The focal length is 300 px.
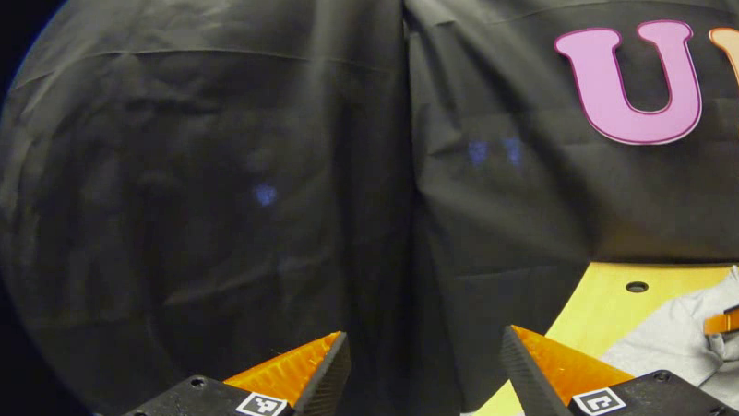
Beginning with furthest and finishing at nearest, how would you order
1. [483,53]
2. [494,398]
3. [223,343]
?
1. [483,53]
2. [223,343]
3. [494,398]

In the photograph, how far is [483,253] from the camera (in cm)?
71.1

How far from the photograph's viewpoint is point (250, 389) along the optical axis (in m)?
0.086

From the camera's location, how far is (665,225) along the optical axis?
1.351 feet

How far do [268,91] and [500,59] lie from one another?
559mm

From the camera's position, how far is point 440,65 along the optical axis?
688 mm

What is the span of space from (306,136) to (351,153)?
0.342 feet

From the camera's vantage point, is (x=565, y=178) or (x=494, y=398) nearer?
(x=494, y=398)

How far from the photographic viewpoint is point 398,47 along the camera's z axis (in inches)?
25.95

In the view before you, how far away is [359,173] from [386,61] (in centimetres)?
33.1

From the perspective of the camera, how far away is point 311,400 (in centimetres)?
8.5

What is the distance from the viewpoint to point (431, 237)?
2.510 ft

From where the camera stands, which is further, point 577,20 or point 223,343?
point 577,20

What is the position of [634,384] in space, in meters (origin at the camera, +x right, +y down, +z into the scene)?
(0.083, 0.069, 0.049)

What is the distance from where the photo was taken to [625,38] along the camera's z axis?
354 millimetres

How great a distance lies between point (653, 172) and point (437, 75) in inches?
24.00

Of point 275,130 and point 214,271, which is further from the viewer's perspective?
point 275,130

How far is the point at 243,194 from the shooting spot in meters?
0.395

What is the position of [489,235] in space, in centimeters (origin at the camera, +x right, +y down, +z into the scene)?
(29.9, 8.1, 69.4)

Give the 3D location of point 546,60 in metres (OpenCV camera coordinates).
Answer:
(0.399, -0.403, 0.521)

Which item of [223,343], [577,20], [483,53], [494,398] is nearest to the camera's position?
[494,398]

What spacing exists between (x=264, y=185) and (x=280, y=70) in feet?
0.729

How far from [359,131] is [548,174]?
18.08 inches
